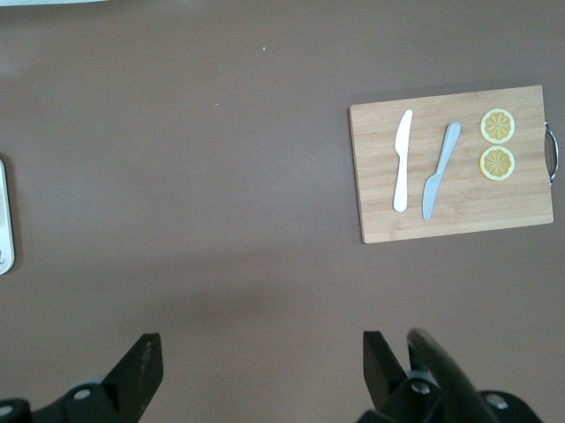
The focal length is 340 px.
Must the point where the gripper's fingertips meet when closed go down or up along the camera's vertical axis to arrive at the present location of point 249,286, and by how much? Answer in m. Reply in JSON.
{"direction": "down", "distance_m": 0.070}

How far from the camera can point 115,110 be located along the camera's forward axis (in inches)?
23.44

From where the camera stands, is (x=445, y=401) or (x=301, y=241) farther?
(x=301, y=241)

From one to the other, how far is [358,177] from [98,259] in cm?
47.9

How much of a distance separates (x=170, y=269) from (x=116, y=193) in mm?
165

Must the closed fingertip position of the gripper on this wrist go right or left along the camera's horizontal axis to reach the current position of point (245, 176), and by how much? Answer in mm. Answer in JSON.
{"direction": "left", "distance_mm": 57}

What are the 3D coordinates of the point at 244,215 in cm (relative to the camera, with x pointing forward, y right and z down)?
(59.7, -7.1, 0.4)

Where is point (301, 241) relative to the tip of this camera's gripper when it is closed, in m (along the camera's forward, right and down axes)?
(0.433, 0.040, -0.009)

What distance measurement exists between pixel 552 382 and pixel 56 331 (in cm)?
88.6

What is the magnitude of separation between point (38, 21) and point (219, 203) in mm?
448

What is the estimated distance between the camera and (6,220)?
599 millimetres

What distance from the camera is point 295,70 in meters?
0.590

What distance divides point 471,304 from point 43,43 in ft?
2.890

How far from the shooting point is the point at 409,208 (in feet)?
1.902

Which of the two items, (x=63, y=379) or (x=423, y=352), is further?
(x=63, y=379)

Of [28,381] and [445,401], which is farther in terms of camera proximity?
[28,381]

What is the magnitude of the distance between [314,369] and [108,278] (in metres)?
0.400

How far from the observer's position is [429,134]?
22.70 inches

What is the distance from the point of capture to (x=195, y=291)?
1.973 ft

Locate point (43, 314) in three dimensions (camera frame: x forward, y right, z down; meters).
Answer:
(0.606, -0.431, 0.182)

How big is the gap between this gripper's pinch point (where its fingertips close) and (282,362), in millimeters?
485

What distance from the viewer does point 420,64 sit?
58.7 cm

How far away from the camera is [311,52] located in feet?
1.932

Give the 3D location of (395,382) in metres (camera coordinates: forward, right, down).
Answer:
(0.113, 0.037, 0.057)

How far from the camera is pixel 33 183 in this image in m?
0.601
